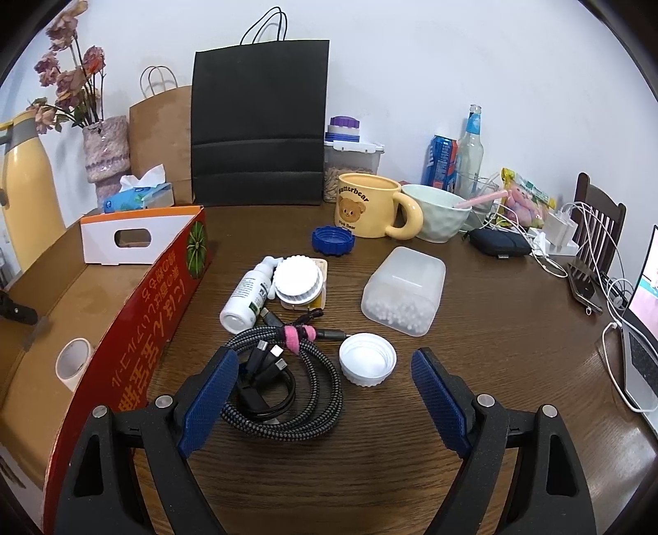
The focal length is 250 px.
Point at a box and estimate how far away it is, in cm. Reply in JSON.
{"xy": [136, 346], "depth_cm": 12.7}
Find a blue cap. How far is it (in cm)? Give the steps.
Location: (333, 241)
Edge pixels: (311, 239), (354, 242)
Span in the image = sqrt((354 - 311)**2 + (242 - 239)**2) = 43 px
True span ~ 5.2 cm
Distance = focal length * true span / span in the image = 250 * 5.2 / 43 = 30.2 cm
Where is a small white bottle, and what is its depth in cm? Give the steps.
Location: (247, 296)
Edge pixels: (236, 286), (265, 301)
Span in the image = sqrt((265 - 236)**2 + (301 - 286)**2) = 33 px
True span ~ 2.8 cm
Distance = focal length * true span / span in the image = 250 * 2.8 / 33 = 21.2 cm
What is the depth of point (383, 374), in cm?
16.1
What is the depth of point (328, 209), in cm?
44.7
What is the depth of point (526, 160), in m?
0.482
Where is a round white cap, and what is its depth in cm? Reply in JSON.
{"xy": [298, 280], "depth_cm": 19.7}
